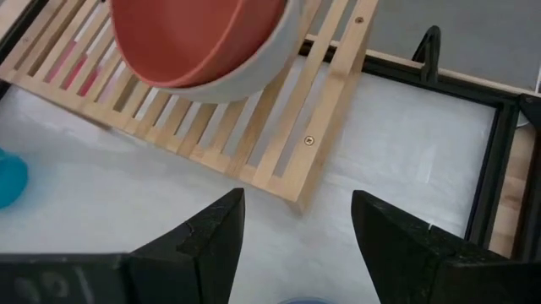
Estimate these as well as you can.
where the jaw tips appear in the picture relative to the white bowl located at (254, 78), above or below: below
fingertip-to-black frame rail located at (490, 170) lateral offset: 28.3 cm to the right
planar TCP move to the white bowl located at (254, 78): 2.5 cm to the left / 3.7 cm up
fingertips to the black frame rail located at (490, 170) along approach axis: 23.7 cm
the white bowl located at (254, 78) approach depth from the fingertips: 11.3 cm
